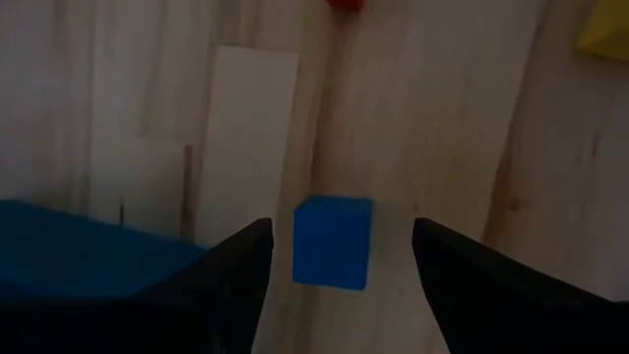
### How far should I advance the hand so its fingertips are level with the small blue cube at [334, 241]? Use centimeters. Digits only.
0.7

